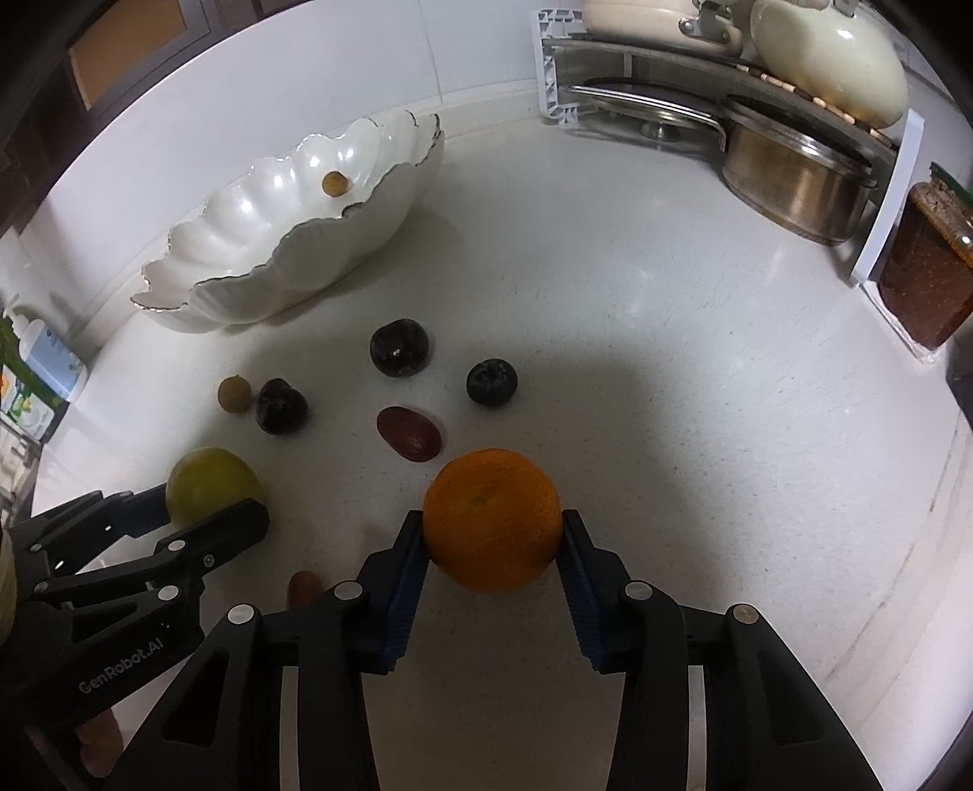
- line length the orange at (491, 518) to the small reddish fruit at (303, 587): 8.6 cm
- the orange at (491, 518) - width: 4.1 cm
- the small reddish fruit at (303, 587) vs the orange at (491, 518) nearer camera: the orange
